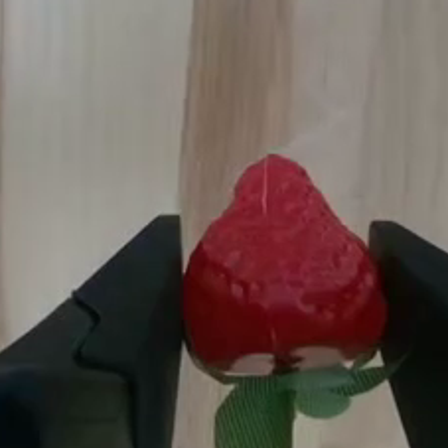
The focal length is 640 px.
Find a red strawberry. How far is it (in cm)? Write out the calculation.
Pixel: (281, 283)
Opposite edges: (188, 265), (370, 259)
Span in pixels = √((370 − 188)² + (265 − 259)²) = 182 px
Actual span ≈ 2.6 cm
Depth = focal length × actual span / span in pixels = 640 × 2.6 / 182 = 9.1 cm
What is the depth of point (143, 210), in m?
0.158
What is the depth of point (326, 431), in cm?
18.2
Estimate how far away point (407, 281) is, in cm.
8.6
